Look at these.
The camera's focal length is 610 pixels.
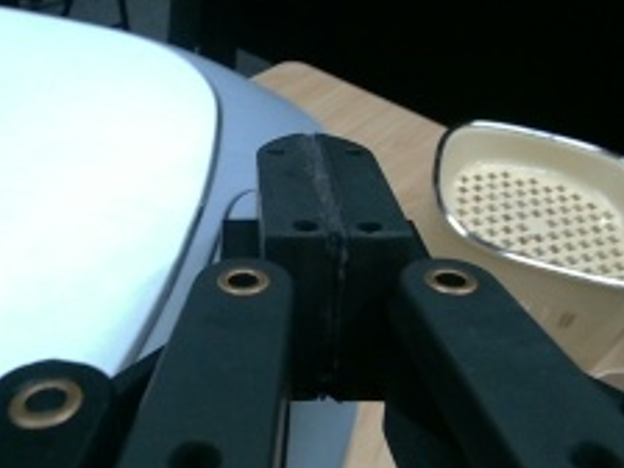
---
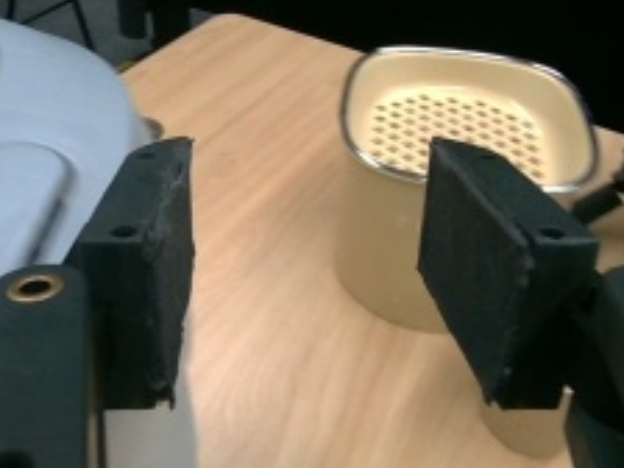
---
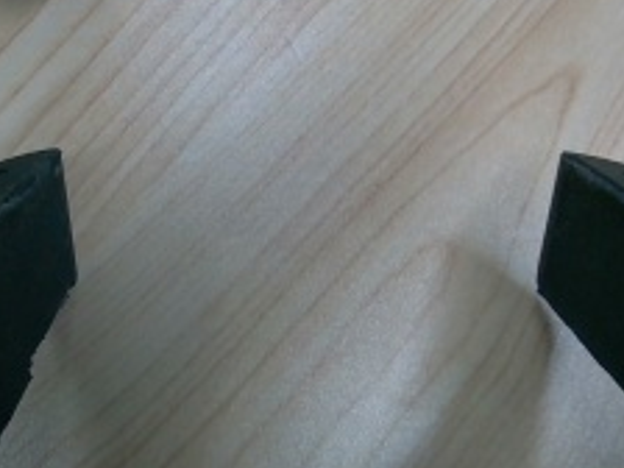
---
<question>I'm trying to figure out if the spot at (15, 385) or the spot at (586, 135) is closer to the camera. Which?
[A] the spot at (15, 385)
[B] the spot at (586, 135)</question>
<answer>A</answer>
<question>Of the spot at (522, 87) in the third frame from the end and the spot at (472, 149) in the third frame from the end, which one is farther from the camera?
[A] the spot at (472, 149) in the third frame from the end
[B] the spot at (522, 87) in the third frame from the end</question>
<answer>B</answer>
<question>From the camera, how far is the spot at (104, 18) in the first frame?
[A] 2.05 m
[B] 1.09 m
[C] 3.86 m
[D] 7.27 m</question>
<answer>A</answer>
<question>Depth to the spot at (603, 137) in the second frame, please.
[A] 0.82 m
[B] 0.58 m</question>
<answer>B</answer>
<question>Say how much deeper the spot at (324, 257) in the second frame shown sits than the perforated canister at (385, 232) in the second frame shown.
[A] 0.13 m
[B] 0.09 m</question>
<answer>B</answer>
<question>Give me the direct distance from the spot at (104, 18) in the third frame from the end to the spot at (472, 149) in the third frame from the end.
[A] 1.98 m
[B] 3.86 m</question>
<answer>A</answer>
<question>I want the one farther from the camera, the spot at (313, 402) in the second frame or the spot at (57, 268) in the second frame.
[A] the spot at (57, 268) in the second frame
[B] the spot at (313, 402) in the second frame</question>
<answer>B</answer>
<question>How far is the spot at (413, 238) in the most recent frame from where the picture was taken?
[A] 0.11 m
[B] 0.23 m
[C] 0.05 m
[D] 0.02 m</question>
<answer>A</answer>
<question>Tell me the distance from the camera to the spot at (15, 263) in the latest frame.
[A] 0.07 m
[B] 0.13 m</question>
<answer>A</answer>
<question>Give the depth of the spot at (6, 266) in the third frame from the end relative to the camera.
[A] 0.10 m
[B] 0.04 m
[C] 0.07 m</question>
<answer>A</answer>
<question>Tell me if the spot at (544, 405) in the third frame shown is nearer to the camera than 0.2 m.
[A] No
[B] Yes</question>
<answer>B</answer>
